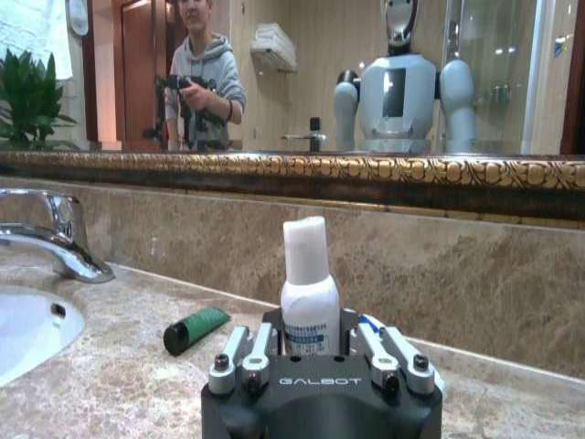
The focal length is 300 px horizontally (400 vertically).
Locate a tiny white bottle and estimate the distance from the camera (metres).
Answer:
[308,294], 0.192 metres

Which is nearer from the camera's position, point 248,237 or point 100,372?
point 100,372

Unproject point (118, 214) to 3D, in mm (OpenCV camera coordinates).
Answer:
(-362, -17, 608)

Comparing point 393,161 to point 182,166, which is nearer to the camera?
point 393,161

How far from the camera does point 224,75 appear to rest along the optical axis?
5.238 feet

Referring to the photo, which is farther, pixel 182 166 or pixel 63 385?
pixel 182 166

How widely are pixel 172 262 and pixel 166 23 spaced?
1.96 meters

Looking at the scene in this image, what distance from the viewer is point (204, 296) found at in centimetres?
49.0

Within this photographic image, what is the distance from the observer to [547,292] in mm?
325

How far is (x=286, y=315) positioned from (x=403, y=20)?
113.0cm

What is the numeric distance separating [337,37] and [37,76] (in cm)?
231.2

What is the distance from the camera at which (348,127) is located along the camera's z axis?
4.189ft

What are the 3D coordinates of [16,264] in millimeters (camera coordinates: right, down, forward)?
(-575, 60, 612)

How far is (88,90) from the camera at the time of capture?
5.115 feet

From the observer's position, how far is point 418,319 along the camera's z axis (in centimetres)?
38.3

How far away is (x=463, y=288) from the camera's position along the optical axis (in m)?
0.36

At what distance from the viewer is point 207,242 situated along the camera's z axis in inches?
20.32

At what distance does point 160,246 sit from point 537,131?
1.96m
